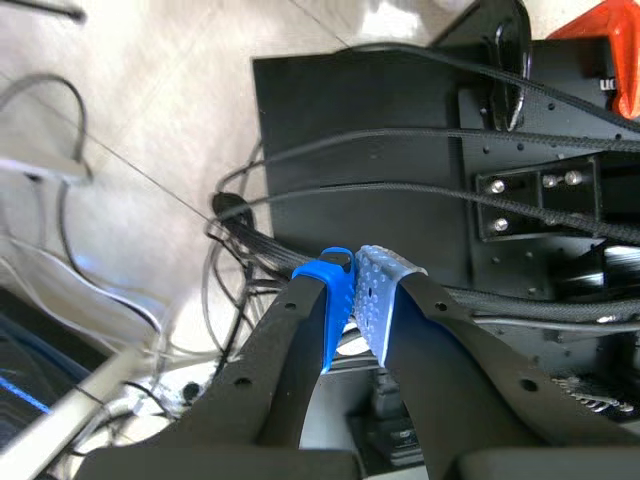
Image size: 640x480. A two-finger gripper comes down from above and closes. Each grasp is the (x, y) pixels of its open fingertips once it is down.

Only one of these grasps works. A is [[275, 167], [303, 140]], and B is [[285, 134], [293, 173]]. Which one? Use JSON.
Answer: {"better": "B", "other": "too_narrow"}

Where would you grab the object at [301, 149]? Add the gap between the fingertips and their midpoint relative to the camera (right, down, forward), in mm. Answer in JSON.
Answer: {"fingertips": [[289, 133], [300, 168]], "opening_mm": 28, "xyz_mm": [-21, -75, 302]}

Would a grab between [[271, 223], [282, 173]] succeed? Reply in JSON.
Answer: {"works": true}

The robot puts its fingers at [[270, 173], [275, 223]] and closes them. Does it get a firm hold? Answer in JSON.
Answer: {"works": true}

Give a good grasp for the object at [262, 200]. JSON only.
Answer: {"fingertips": [[272, 180], [280, 215]]}

